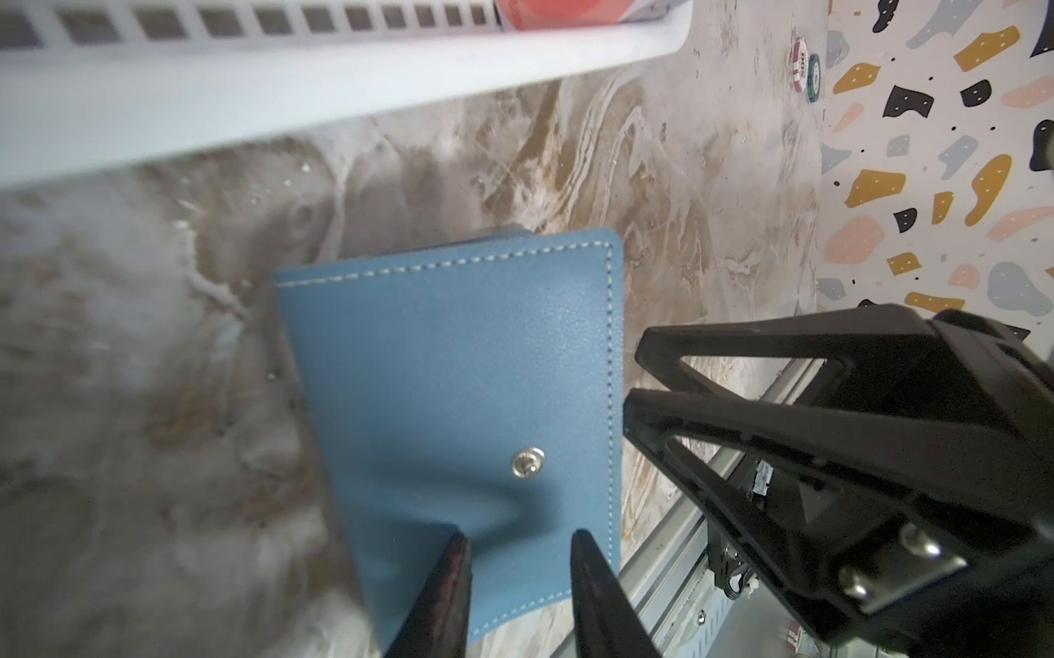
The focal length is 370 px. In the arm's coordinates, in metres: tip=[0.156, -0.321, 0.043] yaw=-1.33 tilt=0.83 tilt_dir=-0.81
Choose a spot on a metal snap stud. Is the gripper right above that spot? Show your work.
Metal snap stud: pixel (528, 460)
Where the gripper would land: (504, 550)
Error right in the picture ≈ 0.003 m
Error up in the picture ≈ 0.024 m
Picture right, in the arm's axes = (cos(yaw), sin(yaw)) = (cos(-1.33), sin(-1.33)) = (0.238, -0.971)
Picture up, in the arm's axes = (-sin(yaw), cos(yaw)) = (0.971, 0.238)
Move = error right × picture right + error up × picture up = 0.003 × (0.238, -0.971) + 0.024 × (0.971, 0.238) = (0.024, 0.003) m
Target = tip + move = (0.156, -0.321) + (0.024, 0.003) = (0.180, -0.318) m
Distance to move = √(0.024² + 0.003²) = 0.024 m
Lined up (within 0.02 m)? 0.024 ≥ 0.02, so no
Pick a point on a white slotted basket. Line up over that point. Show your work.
White slotted basket: pixel (133, 80)
Where the gripper would land: (504, 550)
Error right in the picture ≈ -0.061 m
Error up in the picture ≈ 0.081 m
Picture right, in the arm's axes = (cos(yaw), sin(yaw)) = (cos(-1.33), sin(-1.33)) = (0.238, -0.971)
Picture up, in the arm's axes = (-sin(yaw), cos(yaw)) = (0.971, 0.238)
Move = error right × picture right + error up × picture up = -0.061 × (0.238, -0.971) + 0.081 × (0.971, 0.238) = (0.064, 0.079) m
Target = tip + move = (0.156, -0.321) + (0.064, 0.079) = (0.220, -0.242) m
Distance to move = √(0.064² + 0.079²) = 0.102 m
Already lined up (within 0.02 m)? 0.102 ≥ 0.02, so no
